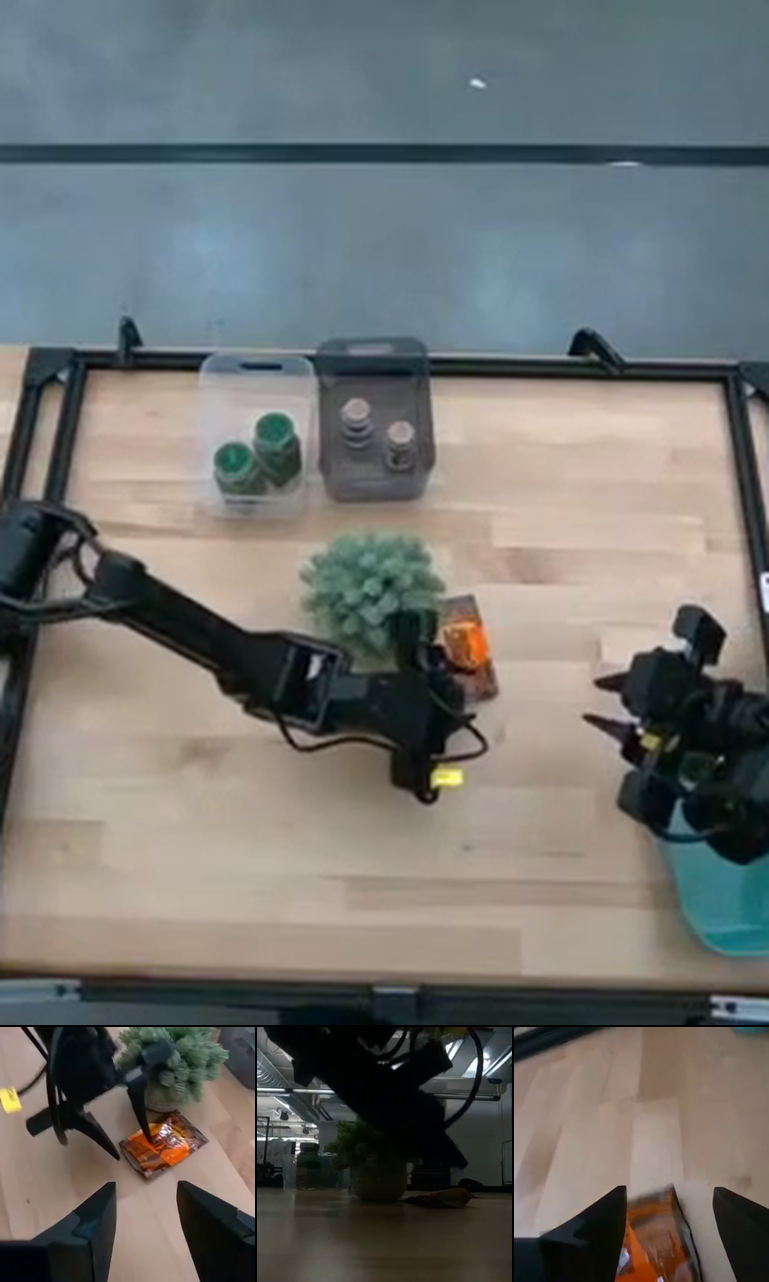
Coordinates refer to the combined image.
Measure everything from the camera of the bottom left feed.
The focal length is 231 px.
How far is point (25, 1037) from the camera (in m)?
0.470
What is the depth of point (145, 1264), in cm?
29.1
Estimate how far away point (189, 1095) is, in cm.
33.2
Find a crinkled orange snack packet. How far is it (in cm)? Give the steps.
Pixel: (162, 1145)
Opposite edges: (149, 1123), (176, 1164)
Apparent size = √((176 − 149)² + (1164 − 1123)²) = 49 px
Real size ≈ 7.6 cm
Distance = focal length × real size ÷ apparent size = 231 × 7.6 ÷ 49 = 35.8 cm
